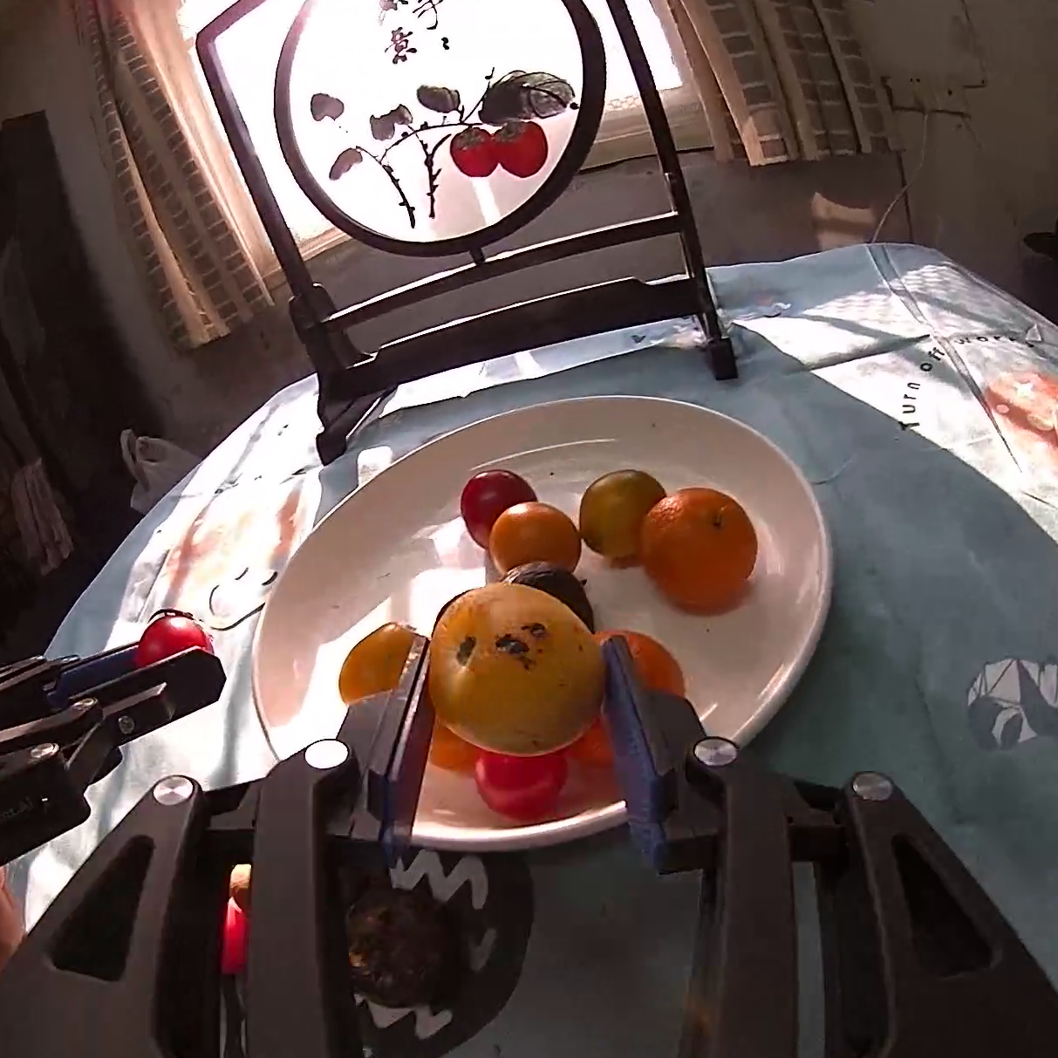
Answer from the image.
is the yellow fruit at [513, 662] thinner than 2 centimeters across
Nope
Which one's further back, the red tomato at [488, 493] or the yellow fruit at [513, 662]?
red tomato
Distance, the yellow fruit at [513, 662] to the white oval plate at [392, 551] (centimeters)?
21.1
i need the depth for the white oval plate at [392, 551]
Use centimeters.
29.7
